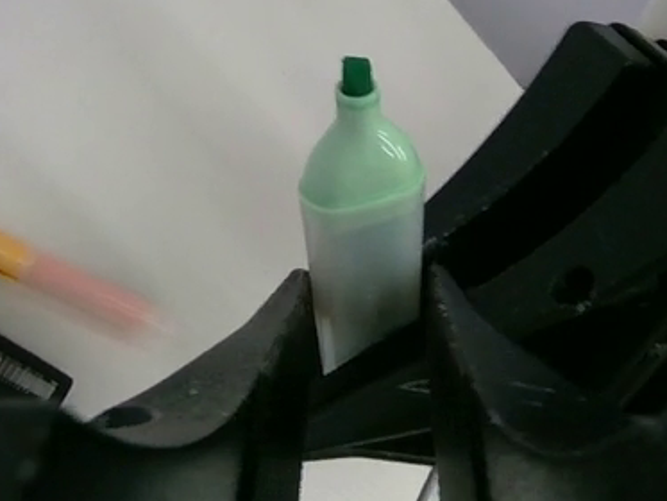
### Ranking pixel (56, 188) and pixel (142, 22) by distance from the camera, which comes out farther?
Pixel (142, 22)

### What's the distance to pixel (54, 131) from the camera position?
About 365 mm

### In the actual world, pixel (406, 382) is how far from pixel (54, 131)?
About 280 mm

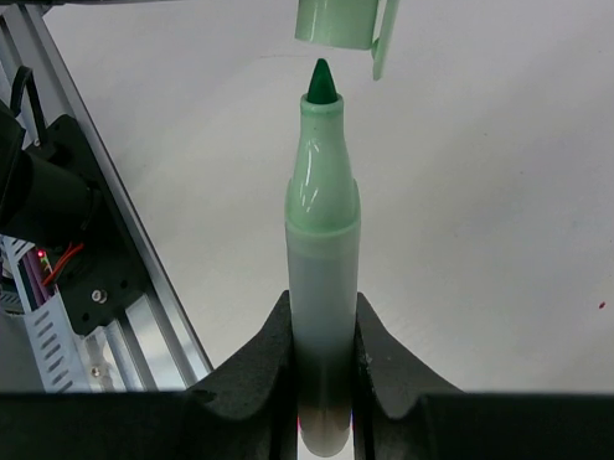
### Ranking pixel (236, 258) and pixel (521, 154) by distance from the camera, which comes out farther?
Pixel (236, 258)

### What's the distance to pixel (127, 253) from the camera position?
About 361 mm

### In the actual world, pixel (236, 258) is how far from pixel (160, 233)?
About 73 mm

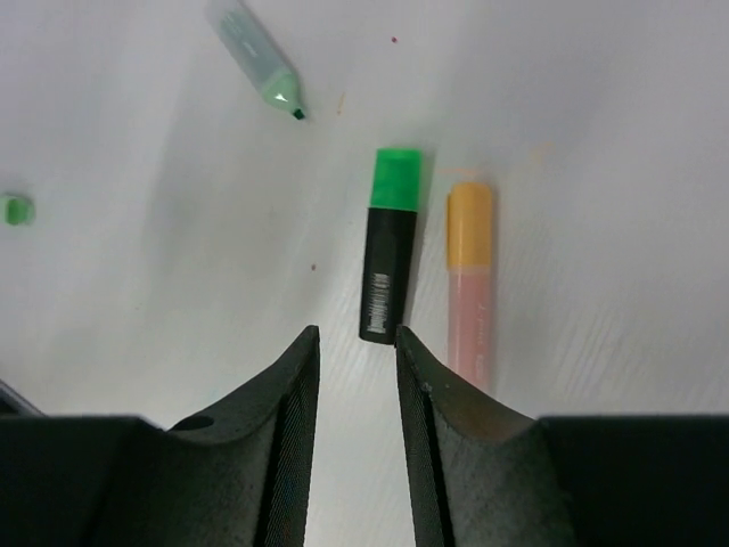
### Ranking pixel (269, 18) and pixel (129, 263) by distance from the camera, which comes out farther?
Pixel (129, 263)

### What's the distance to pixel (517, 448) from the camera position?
About 42 mm

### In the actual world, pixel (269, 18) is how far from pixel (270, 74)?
About 42 mm

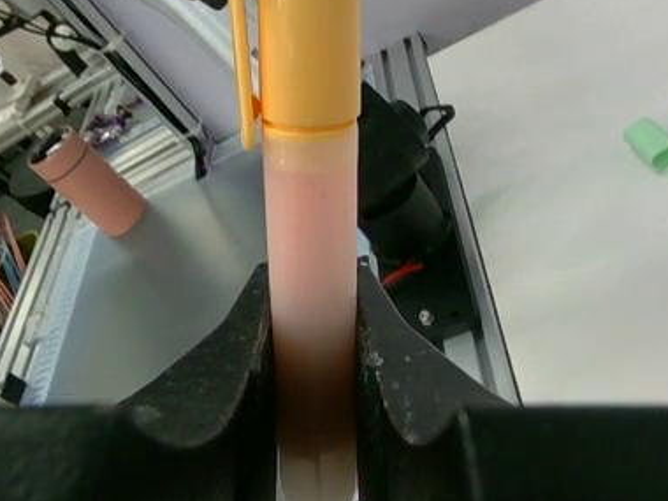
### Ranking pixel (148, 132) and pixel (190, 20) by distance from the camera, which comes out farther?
Pixel (148, 132)

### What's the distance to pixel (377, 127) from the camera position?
About 457 mm

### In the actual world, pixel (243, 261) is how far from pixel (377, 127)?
About 268 mm

